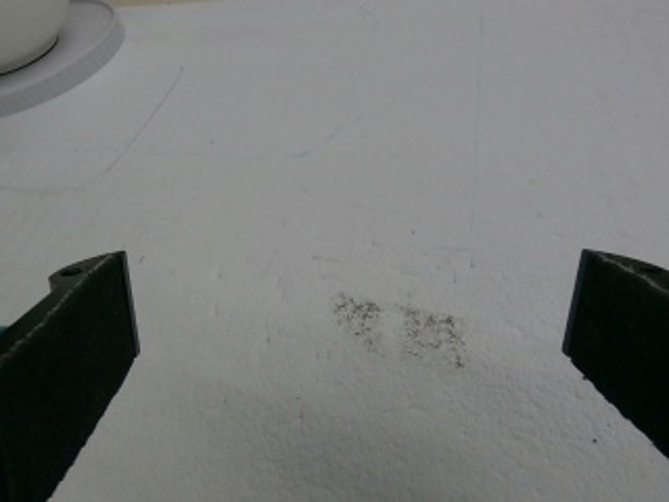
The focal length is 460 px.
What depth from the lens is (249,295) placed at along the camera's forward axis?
0.19m

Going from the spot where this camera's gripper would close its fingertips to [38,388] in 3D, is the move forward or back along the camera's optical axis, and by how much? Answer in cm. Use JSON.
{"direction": "back", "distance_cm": 5.1}

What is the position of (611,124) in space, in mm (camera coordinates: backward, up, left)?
(-231, 62, -135)

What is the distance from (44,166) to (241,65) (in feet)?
0.48

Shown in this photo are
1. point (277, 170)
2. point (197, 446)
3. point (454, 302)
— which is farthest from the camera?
point (277, 170)

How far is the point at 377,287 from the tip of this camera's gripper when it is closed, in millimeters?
77

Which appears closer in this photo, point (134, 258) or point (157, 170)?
point (134, 258)

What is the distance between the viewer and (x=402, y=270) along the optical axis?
19.1 cm

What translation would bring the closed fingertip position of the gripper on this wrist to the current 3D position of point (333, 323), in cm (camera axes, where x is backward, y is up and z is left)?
(-6.7, -2.2, 0.1)

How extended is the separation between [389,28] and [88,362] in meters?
0.31

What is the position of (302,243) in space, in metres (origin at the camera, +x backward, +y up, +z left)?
(-0.207, 0.003, 0.015)

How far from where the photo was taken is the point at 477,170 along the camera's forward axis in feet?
0.73

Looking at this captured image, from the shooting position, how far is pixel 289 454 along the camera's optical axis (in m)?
0.15

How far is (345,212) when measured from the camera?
215 mm

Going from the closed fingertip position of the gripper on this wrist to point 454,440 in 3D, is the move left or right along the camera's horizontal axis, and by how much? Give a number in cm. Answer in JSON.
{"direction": "right", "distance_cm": 3.8}

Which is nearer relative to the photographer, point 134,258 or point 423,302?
point 423,302

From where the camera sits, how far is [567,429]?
14.7 cm

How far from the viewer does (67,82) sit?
0.32 metres

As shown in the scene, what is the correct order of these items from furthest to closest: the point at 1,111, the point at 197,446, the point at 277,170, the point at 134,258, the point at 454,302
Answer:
the point at 1,111 → the point at 277,170 → the point at 134,258 → the point at 454,302 → the point at 197,446

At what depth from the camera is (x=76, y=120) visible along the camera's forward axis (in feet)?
0.98

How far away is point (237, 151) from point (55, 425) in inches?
8.14

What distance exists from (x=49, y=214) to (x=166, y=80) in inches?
5.19

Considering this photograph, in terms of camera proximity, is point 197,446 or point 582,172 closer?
point 197,446

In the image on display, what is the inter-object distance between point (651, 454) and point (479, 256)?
8.4cm

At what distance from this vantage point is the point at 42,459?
0.201ft

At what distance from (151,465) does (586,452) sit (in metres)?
0.14

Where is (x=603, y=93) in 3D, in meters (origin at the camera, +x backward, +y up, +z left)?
(-0.247, 0.083, -0.140)
